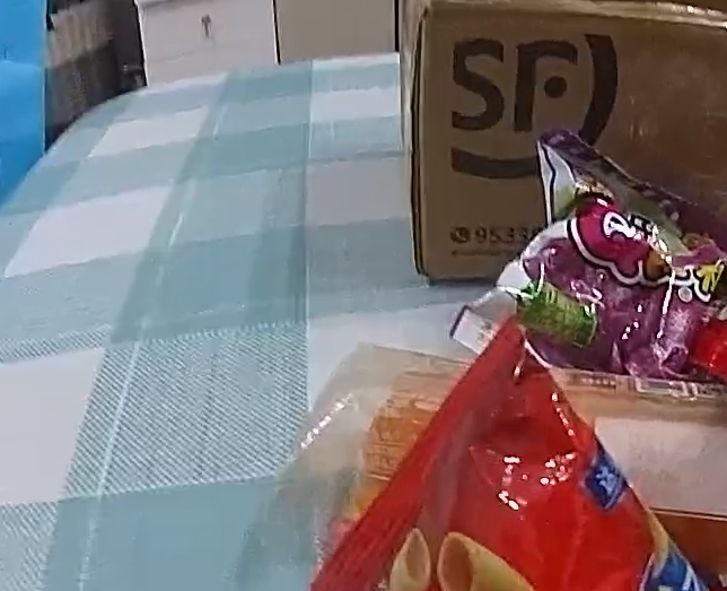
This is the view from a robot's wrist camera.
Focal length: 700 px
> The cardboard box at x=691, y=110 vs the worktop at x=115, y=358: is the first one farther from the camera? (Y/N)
N
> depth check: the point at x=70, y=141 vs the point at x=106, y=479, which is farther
the point at x=70, y=141
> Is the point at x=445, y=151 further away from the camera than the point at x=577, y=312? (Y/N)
Y
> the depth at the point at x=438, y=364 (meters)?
0.204 metres
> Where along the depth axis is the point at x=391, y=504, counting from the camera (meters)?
0.140 metres
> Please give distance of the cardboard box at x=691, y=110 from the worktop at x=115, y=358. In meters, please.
0.266 metres
